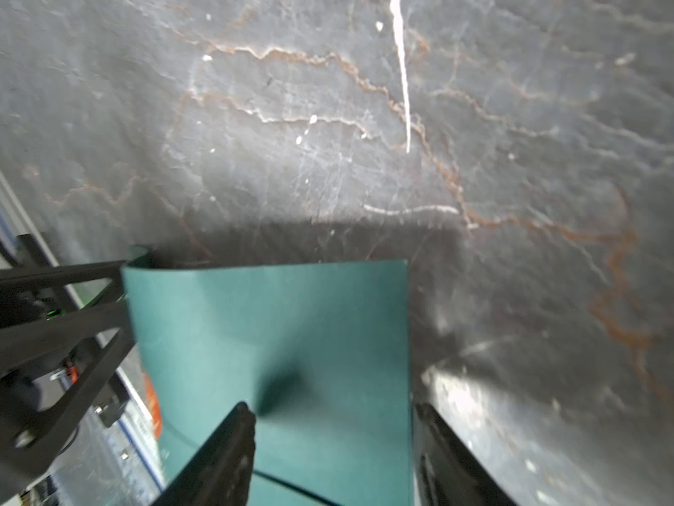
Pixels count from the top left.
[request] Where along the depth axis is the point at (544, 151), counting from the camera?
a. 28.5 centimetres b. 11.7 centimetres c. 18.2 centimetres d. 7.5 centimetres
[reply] d. 7.5 centimetres
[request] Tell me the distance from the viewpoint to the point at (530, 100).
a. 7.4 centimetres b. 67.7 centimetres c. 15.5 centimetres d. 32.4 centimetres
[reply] a. 7.4 centimetres
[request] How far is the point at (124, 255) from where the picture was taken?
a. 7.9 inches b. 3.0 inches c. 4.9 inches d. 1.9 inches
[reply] a. 7.9 inches
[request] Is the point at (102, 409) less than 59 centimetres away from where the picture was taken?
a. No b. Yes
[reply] b. Yes
